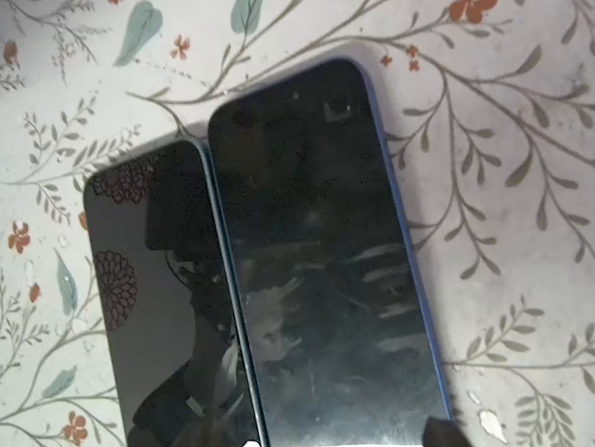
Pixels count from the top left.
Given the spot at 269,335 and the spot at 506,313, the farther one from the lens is the spot at 269,335.
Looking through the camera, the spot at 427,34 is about 16 centimetres away.
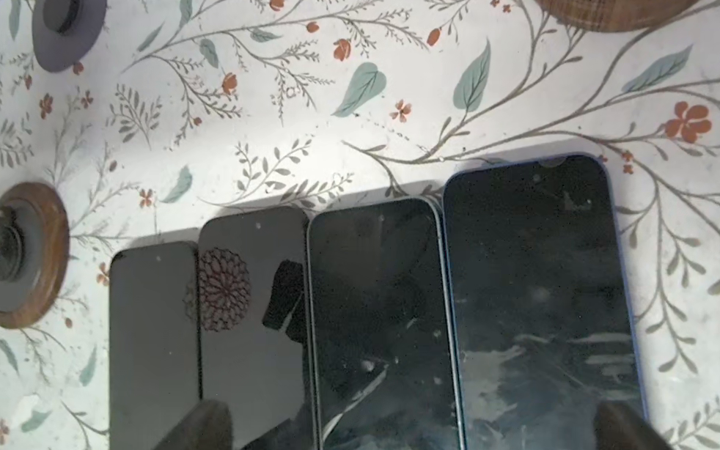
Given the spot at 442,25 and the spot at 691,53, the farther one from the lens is the spot at 442,25.
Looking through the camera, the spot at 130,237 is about 33 centimetres away.
